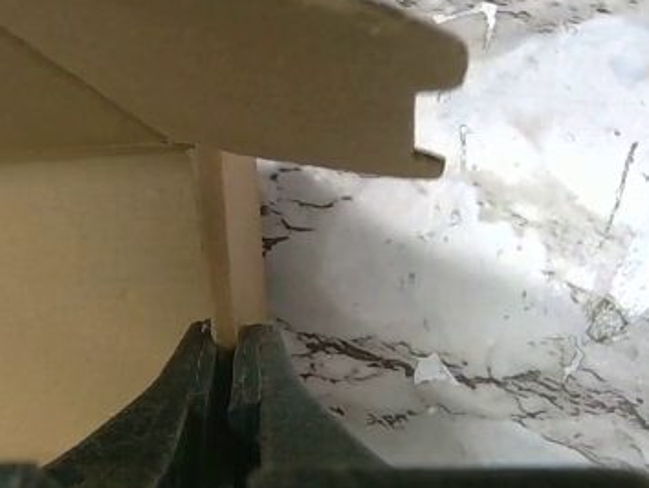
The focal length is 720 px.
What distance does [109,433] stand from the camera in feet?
0.284

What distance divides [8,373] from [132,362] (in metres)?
0.036

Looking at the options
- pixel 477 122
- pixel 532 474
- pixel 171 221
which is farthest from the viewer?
pixel 477 122

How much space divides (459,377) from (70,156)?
0.357ft

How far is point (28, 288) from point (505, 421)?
123mm

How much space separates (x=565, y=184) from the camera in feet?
0.595

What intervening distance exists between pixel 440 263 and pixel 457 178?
0.071 ft

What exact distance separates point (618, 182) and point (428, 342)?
60 mm

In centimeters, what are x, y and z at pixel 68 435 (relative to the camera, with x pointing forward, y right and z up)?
(18.6, -6.8, -5.1)

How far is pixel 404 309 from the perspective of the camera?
187 millimetres

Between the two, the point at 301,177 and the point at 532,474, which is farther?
the point at 301,177

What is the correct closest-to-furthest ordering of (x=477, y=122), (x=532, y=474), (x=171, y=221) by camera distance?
(x=532, y=474), (x=171, y=221), (x=477, y=122)

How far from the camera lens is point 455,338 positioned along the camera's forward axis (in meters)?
0.185

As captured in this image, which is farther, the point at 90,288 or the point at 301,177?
the point at 301,177

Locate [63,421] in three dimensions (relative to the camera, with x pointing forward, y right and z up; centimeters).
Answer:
(18.5, -6.9, -4.7)

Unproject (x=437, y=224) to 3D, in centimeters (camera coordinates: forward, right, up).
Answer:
(18.6, 2.8, 0.5)

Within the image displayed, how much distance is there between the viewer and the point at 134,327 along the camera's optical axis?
17.4 cm

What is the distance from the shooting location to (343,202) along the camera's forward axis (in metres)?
0.191

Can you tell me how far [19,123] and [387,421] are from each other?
11.5 centimetres

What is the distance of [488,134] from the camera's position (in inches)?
7.27

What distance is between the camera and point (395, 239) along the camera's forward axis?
0.188 metres

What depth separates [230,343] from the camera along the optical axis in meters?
0.130

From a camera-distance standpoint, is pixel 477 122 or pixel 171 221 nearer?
pixel 171 221
